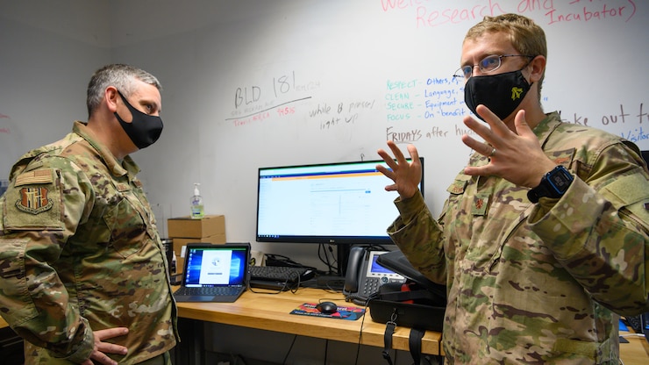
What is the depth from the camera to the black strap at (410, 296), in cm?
128.3
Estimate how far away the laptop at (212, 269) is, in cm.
183.5
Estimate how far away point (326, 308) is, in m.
1.44
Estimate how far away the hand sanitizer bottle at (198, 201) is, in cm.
225.2
